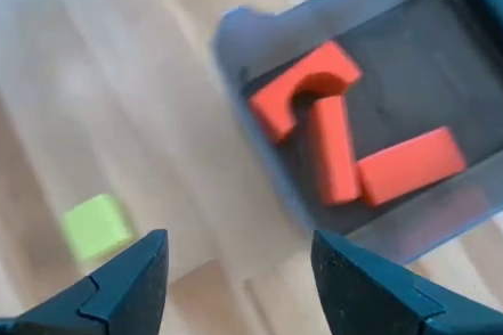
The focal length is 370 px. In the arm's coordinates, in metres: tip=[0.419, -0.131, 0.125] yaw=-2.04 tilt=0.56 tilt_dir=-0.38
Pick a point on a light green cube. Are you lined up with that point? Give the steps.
Light green cube: at (96, 229)
Spot straight below the gripper: (236, 249)
Error right in the picture ≈ -0.081 m
Error up in the picture ≈ 0.010 m
Picture right, in the arm's axes = (cos(yaw), sin(yaw)) = (cos(-2.04), sin(-2.04)) = (-0.452, -0.892)
Picture up, in the arm's axes = (-sin(yaw), cos(yaw)) = (0.892, -0.452)
Move = error right * picture right + error up * picture up = -0.081 * (-0.452, -0.892) + 0.010 * (0.892, -0.452) = (0.046, 0.068) m
Goal = tip + move = (0.419, -0.131) + (0.046, 0.068) = (0.465, -0.063) m
Length of the move = sqrt(0.046^2 + 0.068^2) = 0.082 m
Lined up (within 0.02 m)? 0.082 >= 0.02, so no
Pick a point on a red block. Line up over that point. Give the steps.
Red block: at (324, 72)
Spot straight below the gripper: (236, 249)
Error right in the picture ≈ 0.051 m
Error up in the picture ≈ 0.102 m
Picture right, in the arm's axes = (cos(yaw), sin(yaw)) = (cos(-2.04), sin(-2.04)) = (-0.452, -0.892)
Picture up, in the arm's axes = (-sin(yaw), cos(yaw)) = (0.892, -0.452)
Move = error right * picture right + error up * picture up = 0.051 * (-0.452, -0.892) + 0.102 * (0.892, -0.452) = (0.068, -0.092) m
Goal = tip + move = (0.419, -0.131) + (0.068, -0.092) = (0.487, -0.223) m
Length of the move = sqrt(0.068^2 + (-0.092)^2) = 0.114 m
Lined up already (within 0.02 m)? 0.114 >= 0.02, so no
